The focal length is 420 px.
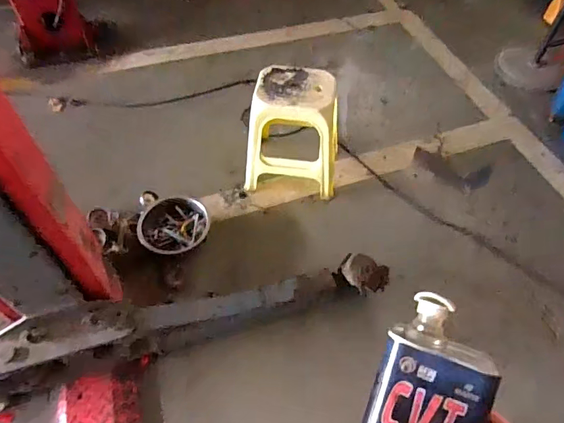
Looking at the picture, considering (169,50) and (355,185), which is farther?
(169,50)

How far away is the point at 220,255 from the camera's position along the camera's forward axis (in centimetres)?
160.7

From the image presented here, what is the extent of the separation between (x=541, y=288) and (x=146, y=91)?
216.3cm

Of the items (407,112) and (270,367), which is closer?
(270,367)

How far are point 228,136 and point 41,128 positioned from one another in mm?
977

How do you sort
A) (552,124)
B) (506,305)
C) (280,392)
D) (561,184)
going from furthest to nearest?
(552,124), (561,184), (506,305), (280,392)

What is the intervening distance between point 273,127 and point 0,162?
132.1 centimetres

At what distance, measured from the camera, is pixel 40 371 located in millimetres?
1340

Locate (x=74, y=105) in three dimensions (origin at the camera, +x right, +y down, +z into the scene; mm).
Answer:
(-1067, -547, 2205)

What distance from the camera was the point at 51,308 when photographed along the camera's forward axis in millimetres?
1182

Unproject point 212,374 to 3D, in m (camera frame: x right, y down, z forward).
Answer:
(-0.224, 0.529, 1.369)

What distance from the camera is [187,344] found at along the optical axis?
139.1 centimetres

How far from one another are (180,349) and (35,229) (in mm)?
618

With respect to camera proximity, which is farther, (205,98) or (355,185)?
(205,98)

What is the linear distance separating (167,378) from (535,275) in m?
1.380

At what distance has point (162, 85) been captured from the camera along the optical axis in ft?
7.998

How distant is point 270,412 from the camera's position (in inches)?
51.67

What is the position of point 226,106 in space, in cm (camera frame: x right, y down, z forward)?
(-33.3, -62.7, 253.2)

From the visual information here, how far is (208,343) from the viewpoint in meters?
1.403

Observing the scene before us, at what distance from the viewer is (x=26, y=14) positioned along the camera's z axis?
6.893 ft

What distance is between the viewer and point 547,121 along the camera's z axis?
2.335 m

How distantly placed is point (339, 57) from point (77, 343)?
2.059 metres

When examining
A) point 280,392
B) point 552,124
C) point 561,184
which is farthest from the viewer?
point 552,124
